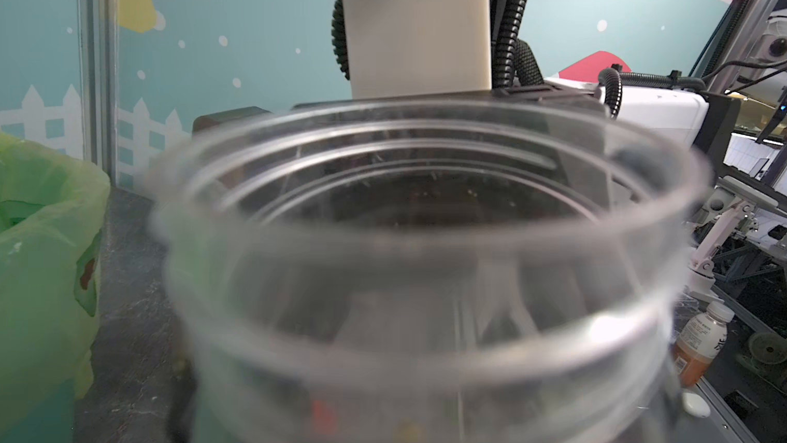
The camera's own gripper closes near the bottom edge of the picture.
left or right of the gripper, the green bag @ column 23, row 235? left
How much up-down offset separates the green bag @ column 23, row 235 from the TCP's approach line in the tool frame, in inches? up by 0.7 in
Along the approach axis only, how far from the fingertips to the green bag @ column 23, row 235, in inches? 2.5 in
